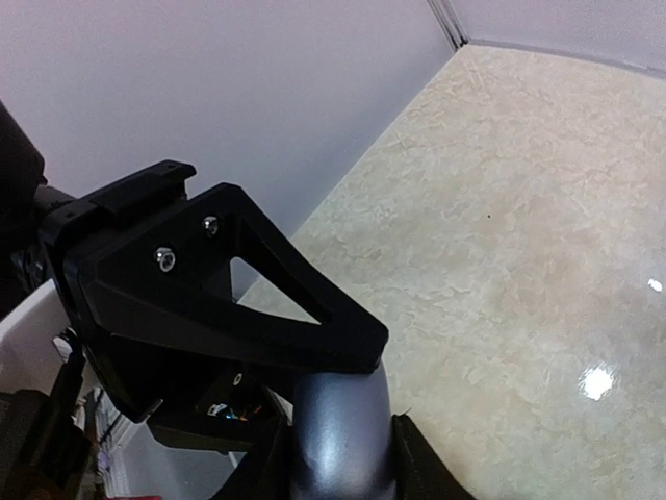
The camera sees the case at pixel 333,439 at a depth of 7.4 cm.
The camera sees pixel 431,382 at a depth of 35.3 cm.
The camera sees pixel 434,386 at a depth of 34.8 cm.
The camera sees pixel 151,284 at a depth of 8.1 cm.
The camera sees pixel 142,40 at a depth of 39.2 cm.
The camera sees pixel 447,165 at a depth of 49.2 cm.
